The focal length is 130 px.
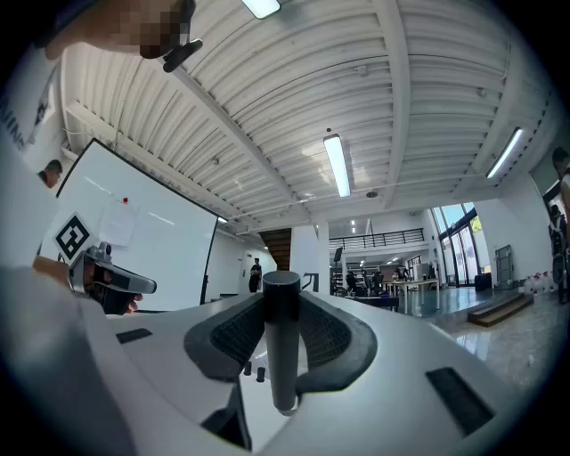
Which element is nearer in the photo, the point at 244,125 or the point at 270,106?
the point at 270,106

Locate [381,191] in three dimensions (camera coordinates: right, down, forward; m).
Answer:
(2.092, -0.741, 2.492)

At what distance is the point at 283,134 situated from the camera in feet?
5.283

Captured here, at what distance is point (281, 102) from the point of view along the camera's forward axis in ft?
3.935

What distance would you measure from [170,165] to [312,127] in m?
2.683

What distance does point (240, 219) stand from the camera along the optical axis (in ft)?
12.881

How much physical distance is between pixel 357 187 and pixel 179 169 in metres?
3.608

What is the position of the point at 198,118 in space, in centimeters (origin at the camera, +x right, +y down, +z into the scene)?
(-114.3, -142.6, 132.0)

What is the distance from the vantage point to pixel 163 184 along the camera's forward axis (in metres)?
0.829

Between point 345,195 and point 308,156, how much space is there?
0.906 meters

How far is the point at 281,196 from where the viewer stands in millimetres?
2983

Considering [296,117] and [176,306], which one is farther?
[296,117]

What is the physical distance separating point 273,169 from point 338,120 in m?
1.235

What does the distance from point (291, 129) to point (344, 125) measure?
0.671 m

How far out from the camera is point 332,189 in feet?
8.554

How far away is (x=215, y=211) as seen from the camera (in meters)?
3.918

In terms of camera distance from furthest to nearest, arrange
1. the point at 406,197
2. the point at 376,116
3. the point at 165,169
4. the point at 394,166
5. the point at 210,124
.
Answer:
the point at 406,197 > the point at 165,169 > the point at 394,166 > the point at 210,124 > the point at 376,116

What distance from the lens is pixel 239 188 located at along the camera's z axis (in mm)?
2788

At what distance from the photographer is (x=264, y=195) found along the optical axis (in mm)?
3012

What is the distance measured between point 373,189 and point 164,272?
11.119 feet

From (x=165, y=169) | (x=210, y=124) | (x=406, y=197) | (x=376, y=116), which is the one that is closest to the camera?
(x=376, y=116)

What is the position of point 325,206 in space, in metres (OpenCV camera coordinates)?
(1.020, -0.501, 3.247)

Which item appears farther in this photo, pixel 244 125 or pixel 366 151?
pixel 366 151
